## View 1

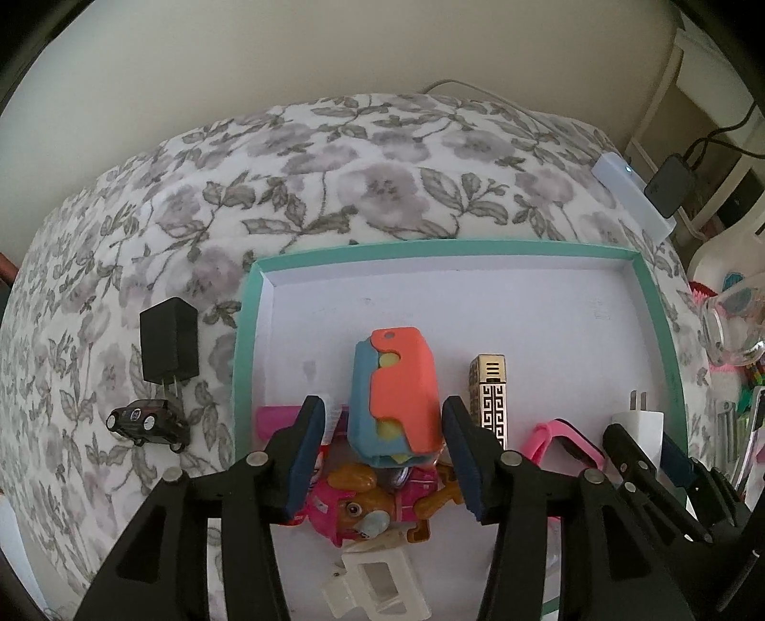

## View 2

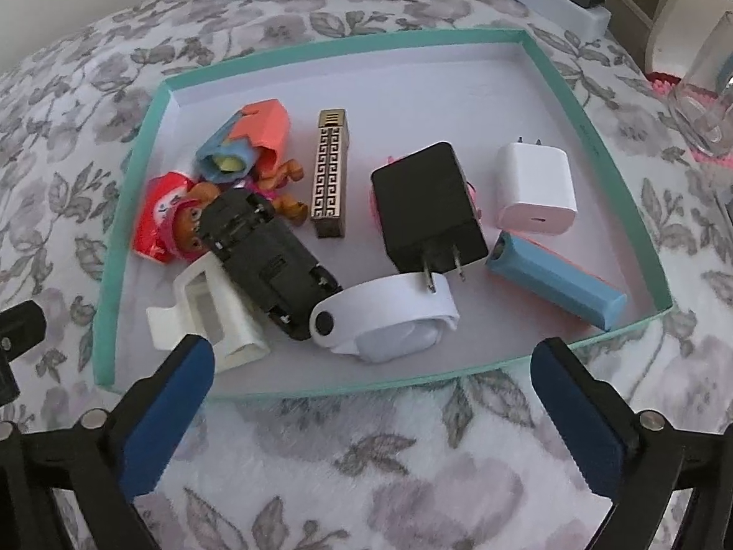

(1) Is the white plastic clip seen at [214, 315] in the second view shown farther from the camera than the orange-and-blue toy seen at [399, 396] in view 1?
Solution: Yes.
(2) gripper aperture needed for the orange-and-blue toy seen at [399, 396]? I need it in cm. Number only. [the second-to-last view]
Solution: 4.1
